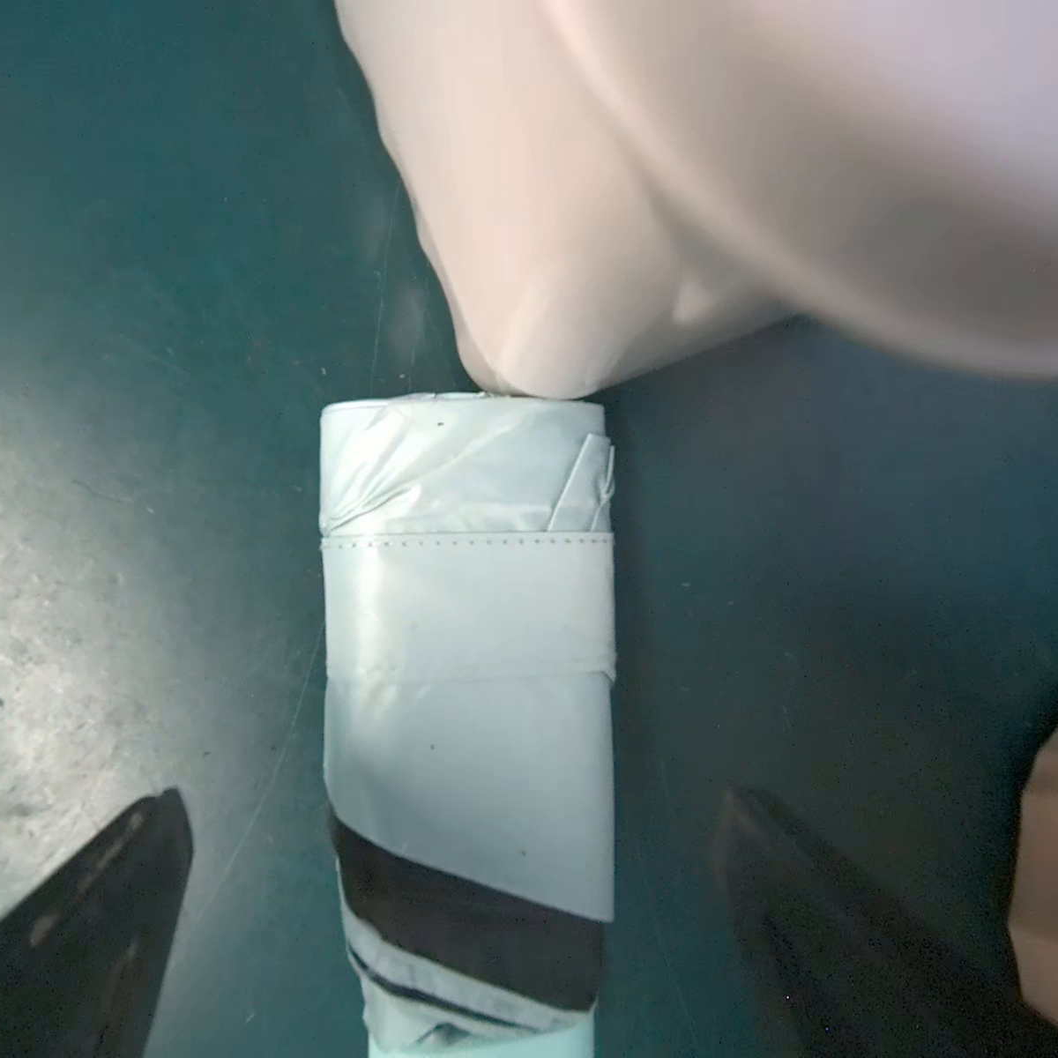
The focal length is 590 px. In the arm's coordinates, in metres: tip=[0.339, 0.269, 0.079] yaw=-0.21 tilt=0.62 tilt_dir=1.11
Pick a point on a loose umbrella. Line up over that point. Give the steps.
Loose umbrella: pixel (467, 642)
Spot straight below the gripper: (420, 776)
Offset right in the picture ≈ 0.011 m
Offset up in the picture ≈ 0.026 m
Picture right, in the arm's axes = (cos(yaw), sin(yaw)) = (cos(-0.21), sin(-0.21)) = (0.978, -0.208)
Picture up, in the arm's axes = (-sin(yaw), cos(yaw)) = (0.208, 0.978)
Move = offset right × picture right + offset up × picture up = 0.011 × (0.978, -0.208) + 0.026 × (0.208, 0.978) = (0.016, 0.023) m
New position = tip + move = (0.339, 0.269) + (0.016, 0.023) = (0.355, 0.292) m
Distance to move = √(0.016² + 0.023²) = 0.028 m
Lined up to begin with (within 0.02 m)? 0.028 ≥ 0.02, so no
